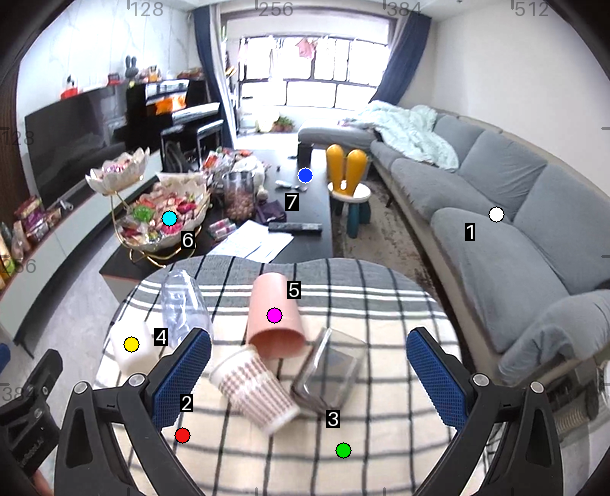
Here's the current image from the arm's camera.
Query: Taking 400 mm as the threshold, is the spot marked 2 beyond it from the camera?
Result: no
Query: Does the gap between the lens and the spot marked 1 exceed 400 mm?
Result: yes
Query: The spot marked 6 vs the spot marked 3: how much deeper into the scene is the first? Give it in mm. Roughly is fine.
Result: 355 mm
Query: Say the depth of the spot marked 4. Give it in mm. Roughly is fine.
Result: 222 mm
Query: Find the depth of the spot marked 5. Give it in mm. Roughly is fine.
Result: 267 mm
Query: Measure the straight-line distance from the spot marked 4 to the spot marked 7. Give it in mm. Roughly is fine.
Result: 1009 mm
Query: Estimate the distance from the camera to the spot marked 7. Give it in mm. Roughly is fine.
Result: 1090 mm
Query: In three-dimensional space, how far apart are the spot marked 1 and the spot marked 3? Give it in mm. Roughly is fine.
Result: 1369 mm
